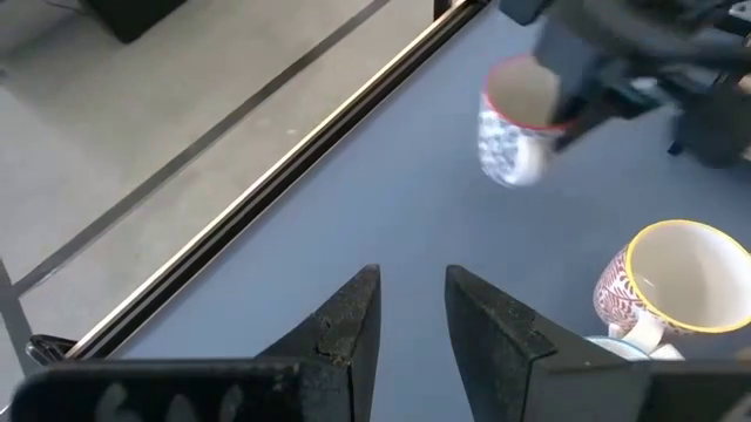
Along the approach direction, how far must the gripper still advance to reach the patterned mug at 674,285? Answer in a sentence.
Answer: Only counting the approach direction, the patterned mug at 674,285 is forward of the fingertip plane by 17.2 cm.
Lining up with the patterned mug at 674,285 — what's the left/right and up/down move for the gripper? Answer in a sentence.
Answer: To face the patterned mug at 674,285 head-on, the hand should translate 22.9 cm to the right and 10.3 cm down.
